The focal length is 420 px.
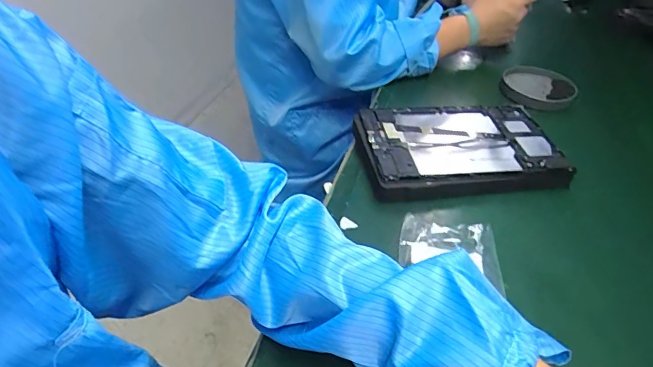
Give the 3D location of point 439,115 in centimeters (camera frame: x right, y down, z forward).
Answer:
(15.8, -9.5, 58.8)

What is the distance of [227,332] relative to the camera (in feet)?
3.648

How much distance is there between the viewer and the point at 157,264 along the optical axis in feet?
0.979

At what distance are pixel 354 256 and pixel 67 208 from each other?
0.175 meters

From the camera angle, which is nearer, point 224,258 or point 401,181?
point 224,258

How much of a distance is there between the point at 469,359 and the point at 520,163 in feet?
1.139

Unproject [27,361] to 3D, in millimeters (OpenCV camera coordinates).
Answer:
(-155, 93, 224)

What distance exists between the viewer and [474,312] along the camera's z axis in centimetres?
24.3

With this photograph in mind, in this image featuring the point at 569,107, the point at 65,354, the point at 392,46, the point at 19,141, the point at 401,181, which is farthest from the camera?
the point at 392,46

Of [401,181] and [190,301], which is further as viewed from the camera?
[190,301]

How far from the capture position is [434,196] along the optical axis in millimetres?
485

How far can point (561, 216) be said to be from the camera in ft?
1.654

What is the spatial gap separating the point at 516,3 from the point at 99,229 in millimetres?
729

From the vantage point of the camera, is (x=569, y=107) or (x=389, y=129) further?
(x=569, y=107)

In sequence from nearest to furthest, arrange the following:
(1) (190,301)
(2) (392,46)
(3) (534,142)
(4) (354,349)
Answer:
(4) (354,349)
(3) (534,142)
(2) (392,46)
(1) (190,301)

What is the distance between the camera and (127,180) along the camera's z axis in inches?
10.00

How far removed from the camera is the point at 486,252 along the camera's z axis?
16.29 inches

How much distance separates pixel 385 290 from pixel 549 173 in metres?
0.334

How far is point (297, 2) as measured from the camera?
2.145 feet

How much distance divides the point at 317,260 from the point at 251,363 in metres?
0.105

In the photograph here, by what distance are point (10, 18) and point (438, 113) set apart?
0.486 m

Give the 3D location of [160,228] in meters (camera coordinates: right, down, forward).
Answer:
(-0.106, 0.029, 0.276)

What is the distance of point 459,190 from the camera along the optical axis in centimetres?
48.7
